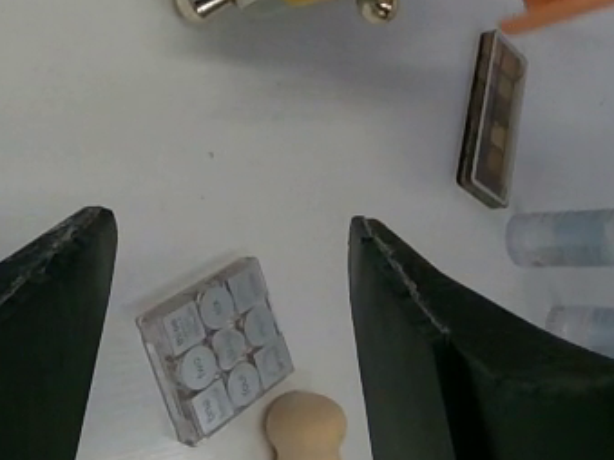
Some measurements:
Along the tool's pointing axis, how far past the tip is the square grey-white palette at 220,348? approximately 0.060 m
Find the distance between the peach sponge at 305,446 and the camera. approximately 0.343 m
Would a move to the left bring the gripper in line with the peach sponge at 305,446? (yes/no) no
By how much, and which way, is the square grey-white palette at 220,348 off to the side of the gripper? left 0.011 m
